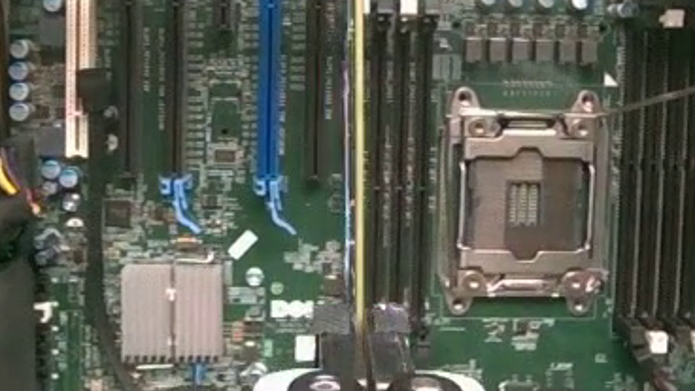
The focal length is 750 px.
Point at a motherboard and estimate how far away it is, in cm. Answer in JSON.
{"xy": [533, 218], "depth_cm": 33.9}
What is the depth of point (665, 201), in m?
0.340
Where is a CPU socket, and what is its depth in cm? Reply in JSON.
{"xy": [522, 174], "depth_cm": 33.7}
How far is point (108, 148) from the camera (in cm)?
33.5
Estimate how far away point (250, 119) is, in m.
0.337
